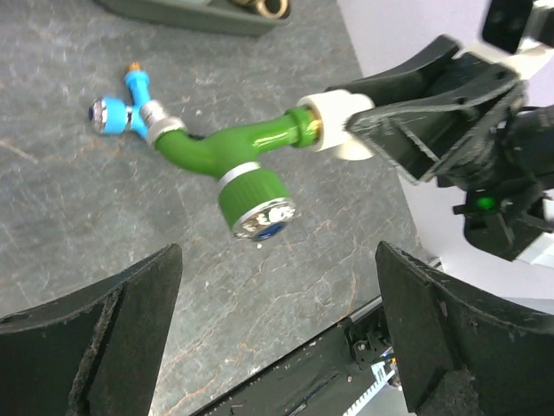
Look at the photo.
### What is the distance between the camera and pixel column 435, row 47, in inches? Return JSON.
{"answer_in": 10.9}

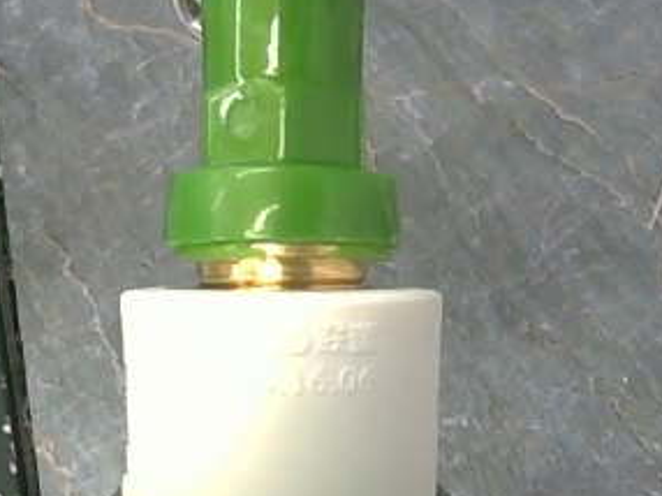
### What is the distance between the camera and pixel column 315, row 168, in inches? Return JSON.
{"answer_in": 4.0}

